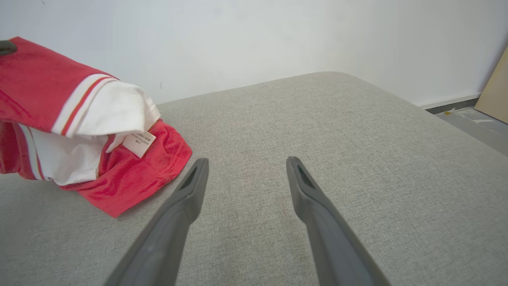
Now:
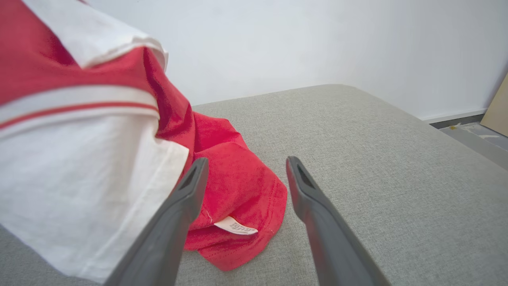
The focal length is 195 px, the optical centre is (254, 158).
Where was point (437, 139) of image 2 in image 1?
[440, 128]
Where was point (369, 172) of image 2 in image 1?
[369, 170]
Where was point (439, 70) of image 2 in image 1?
[434, 53]
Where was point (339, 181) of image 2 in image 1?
[336, 181]
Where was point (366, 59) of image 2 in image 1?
[360, 44]
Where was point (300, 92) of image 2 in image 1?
[291, 81]
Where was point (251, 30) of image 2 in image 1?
[236, 15]
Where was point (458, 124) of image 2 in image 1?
[453, 109]
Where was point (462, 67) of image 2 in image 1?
[458, 50]
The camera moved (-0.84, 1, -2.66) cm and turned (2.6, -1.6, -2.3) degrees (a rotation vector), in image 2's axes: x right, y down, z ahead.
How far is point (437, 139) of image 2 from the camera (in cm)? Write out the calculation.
In image 1: (440, 128)
Lens distortion: too large to triangulate
Depth by eye ~ 26.6 cm
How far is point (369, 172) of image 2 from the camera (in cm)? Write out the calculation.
In image 1: (369, 170)
Lens distortion: small
Without the rotation = (369, 170) rotated by (-2.6, 1.6, 2.3) degrees = (376, 184)
Parallax in y = 184 - 172 = 12 px
Pixels from centre = 184 - 158 = 26 px
Depth = (focal length * move down - pixels from centre * move ahead) / parallax = (195 * 1 - 26 * (-2.66)) / 12 = (195 - (-69.16)) / 12 = 264.16 / 12 = 22.0 cm
